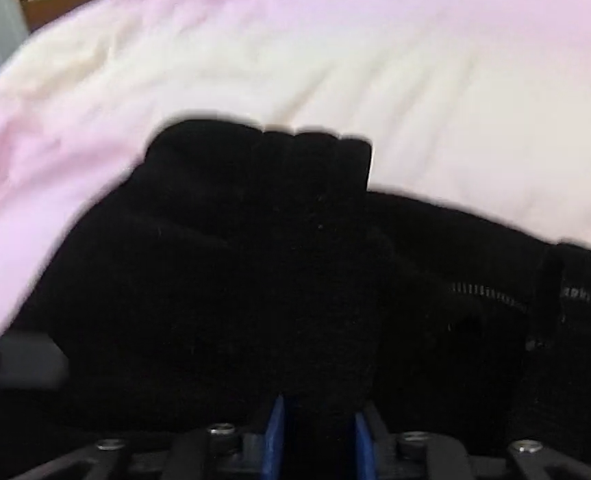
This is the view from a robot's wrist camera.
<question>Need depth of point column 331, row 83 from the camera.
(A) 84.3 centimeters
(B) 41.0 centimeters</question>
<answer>(B)</answer>
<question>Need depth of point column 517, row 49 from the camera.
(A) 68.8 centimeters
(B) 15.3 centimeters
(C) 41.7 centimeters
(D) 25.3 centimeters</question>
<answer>(C)</answer>
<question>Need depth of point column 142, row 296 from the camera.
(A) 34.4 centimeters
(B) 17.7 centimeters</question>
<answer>(B)</answer>
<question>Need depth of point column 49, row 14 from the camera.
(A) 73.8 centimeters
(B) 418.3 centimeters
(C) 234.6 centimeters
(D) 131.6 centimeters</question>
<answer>(D)</answer>
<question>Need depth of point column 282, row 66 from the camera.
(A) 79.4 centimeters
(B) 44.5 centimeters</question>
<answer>(B)</answer>
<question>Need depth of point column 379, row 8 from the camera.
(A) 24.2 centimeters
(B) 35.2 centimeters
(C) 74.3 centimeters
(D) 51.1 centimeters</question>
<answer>(D)</answer>
